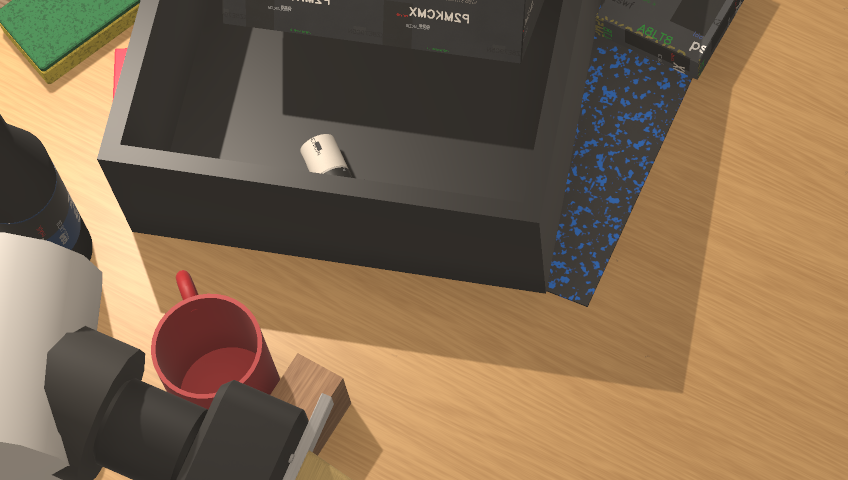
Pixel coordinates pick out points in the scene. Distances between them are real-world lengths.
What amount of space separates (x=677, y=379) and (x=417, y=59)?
12.17 inches

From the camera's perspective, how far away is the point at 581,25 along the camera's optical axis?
1.605 m

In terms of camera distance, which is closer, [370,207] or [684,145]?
[370,207]

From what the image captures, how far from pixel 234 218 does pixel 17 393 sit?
430 millimetres

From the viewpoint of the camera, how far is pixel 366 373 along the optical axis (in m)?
1.618

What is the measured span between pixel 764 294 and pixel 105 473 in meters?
0.469

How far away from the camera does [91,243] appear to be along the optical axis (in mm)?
1671

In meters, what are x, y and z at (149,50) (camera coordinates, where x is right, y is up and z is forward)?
(-0.188, 0.130, 1.607)

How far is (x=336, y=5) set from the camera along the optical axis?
160.5 cm

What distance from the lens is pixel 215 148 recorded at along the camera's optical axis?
169.5 centimetres

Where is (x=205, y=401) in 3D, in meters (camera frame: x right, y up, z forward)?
(-0.142, -0.105, 1.524)

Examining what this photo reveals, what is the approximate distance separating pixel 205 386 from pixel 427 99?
0.871 feet

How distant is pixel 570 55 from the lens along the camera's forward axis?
1.569m

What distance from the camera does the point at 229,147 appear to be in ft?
5.558

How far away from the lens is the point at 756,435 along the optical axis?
157.7 cm

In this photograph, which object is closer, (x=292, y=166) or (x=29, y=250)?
(x=29, y=250)

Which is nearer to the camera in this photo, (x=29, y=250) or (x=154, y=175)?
(x=29, y=250)
